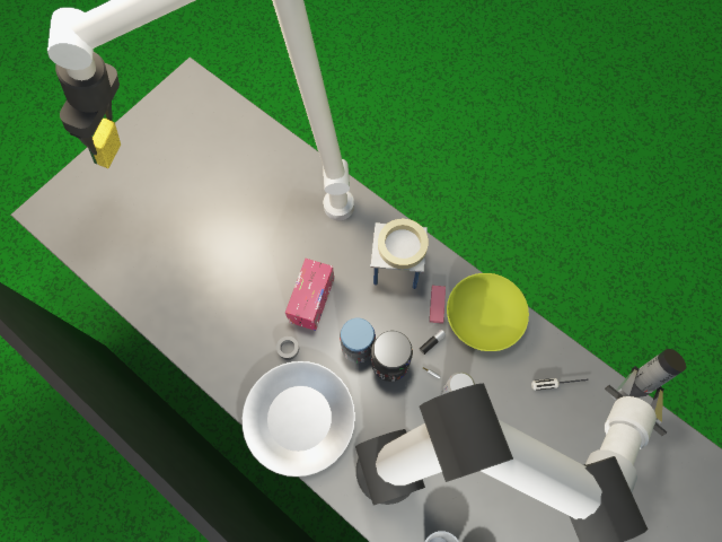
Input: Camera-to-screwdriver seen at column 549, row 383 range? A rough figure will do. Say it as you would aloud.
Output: one hundred thirty-one centimetres
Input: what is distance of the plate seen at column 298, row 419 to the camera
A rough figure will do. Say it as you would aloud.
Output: one hundred thirty centimetres
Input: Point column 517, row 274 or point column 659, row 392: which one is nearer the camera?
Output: point column 659, row 392
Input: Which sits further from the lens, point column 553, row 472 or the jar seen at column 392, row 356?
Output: the jar seen at column 392, row 356
